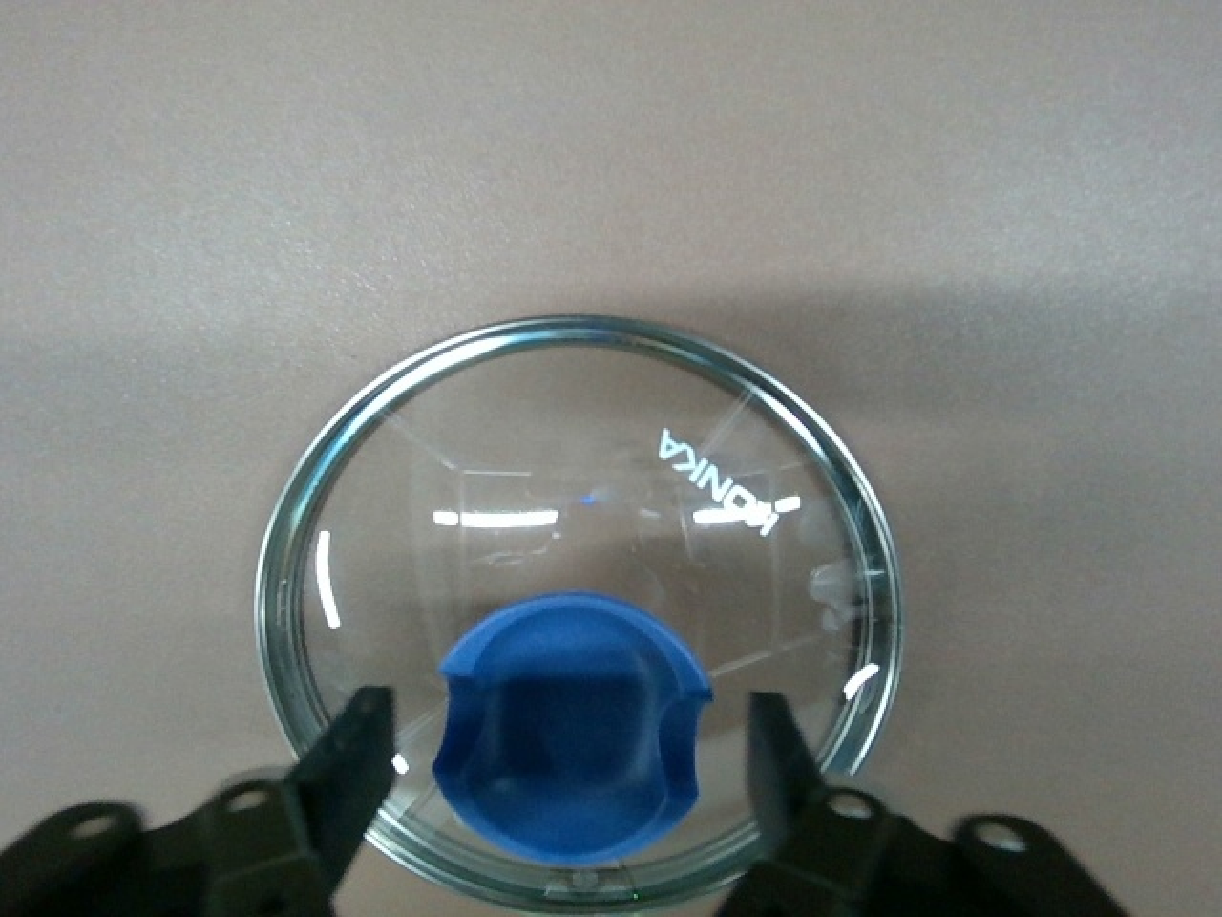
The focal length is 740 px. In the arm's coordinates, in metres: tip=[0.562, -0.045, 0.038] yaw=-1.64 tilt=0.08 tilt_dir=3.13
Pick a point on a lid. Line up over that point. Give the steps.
Lid: pixel (566, 526)
Where the gripper would land: (570, 746)
Offset right in the picture ≈ -0.002 m
Offset up in the picture ≈ 0.041 m
Picture right, in the arm's axes = (cos(yaw), sin(yaw)) = (cos(-1.64), sin(-1.64)) = (-0.069, -0.998)
Picture up, in the arm's axes = (-sin(yaw), cos(yaw)) = (0.998, -0.069)
Move = offset right · picture right + offset up · picture up = -0.002 · (-0.069, -0.998) + 0.041 · (0.998, -0.069) = (0.041, -0.001) m
New position = tip + move = (0.562, -0.045) + (0.041, -0.001) = (0.603, -0.046) m
Length of the move = √(0.041² + (-0.001)²) = 0.041 m
Lined up already (within 0.02 m)? 0.041 ≥ 0.02, so no
